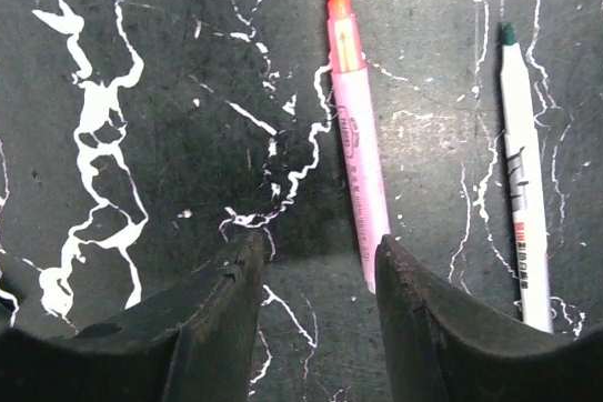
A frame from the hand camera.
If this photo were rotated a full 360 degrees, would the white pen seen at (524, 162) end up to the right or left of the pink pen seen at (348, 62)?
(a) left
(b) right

(b)

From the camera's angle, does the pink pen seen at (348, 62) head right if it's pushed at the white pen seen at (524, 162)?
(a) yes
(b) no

(a)

